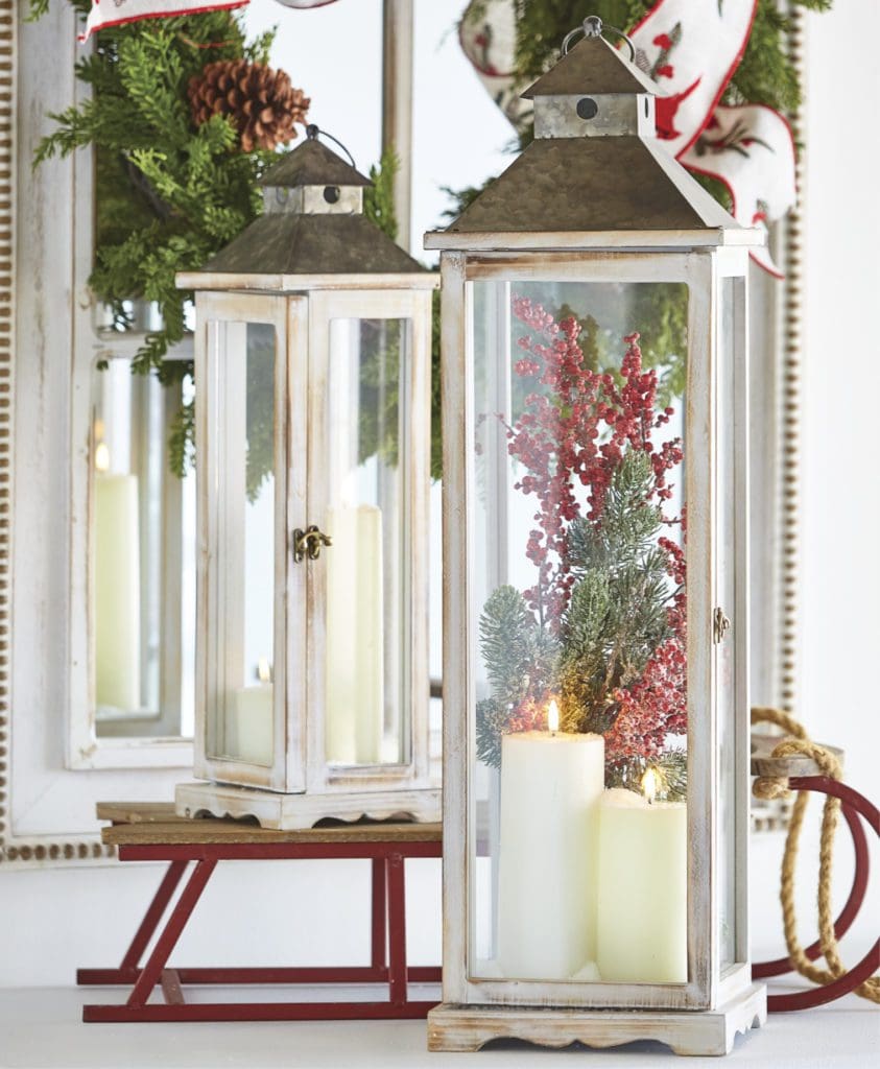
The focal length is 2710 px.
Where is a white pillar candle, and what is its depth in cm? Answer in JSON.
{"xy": [548, 853], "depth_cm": 191.1}
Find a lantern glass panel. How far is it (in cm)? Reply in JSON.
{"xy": [575, 632], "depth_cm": 190.6}
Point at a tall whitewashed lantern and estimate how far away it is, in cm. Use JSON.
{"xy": [598, 588], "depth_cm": 190.6}
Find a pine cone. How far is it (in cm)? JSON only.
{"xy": [250, 101], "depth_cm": 228.0}
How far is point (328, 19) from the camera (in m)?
2.388
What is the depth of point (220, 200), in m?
2.282
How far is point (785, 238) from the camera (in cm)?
249.3
